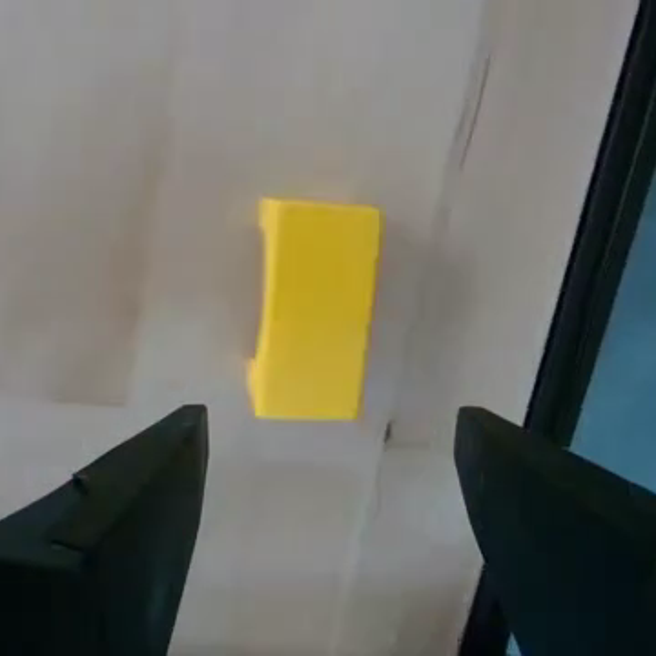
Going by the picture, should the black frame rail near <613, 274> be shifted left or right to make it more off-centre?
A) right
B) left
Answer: A
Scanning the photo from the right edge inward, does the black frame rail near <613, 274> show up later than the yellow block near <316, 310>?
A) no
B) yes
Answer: A
